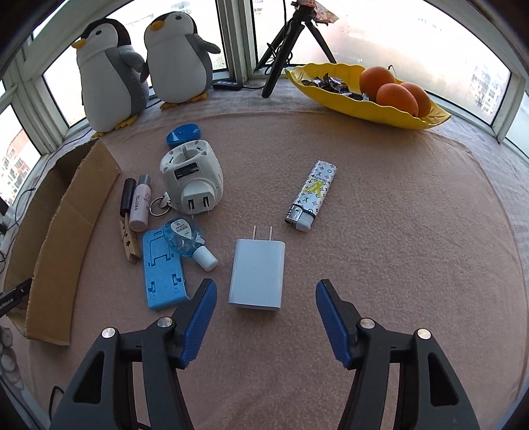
Question: Before the grasp: does the patterned lighter fit within a 1.6 in grip aperture? (Y/N)
Answer: Y.

Question: Report the depth value at the white plug adapter at [256, 287]. Roughly is fine. Reply in plain English.
Answer: It's 5 in away.

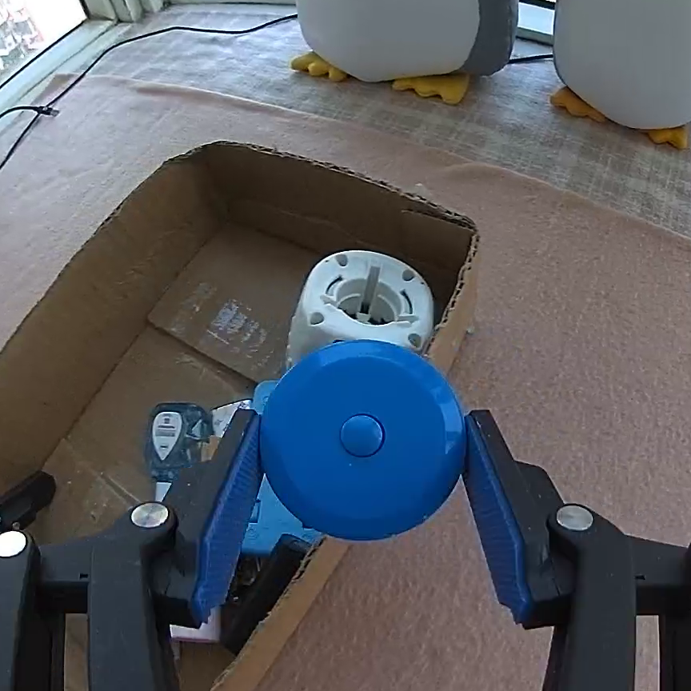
Question: Before the grasp: does the round blue disc at [360, 429] fit within a 4 in grip aperture? (Y/N)
Answer: Y.

Question: Report the depth value at the round blue disc at [360, 429]. Roughly is fine. Reply in plain English.
Answer: It's 4 in away.

